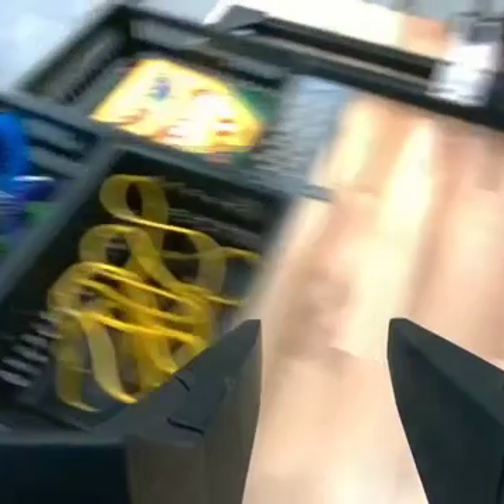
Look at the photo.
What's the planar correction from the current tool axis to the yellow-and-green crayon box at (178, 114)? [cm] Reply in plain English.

The sideways and vertical offset from the gripper's axis to the yellow-and-green crayon box at (178, 114) is 8.1 cm left and 4.2 cm up.

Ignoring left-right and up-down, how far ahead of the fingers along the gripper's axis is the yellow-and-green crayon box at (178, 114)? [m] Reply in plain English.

In the gripper's forward direction, the gap from the tips to the yellow-and-green crayon box at (178, 114) measures 0.211 m.

